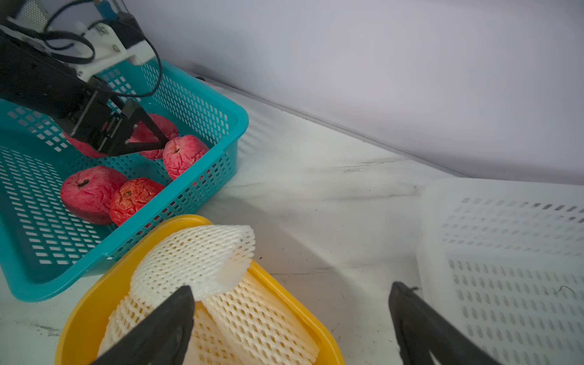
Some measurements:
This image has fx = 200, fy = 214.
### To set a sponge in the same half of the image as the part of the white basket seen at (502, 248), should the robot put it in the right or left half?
Right.

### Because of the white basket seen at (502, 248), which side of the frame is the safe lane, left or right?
Left.

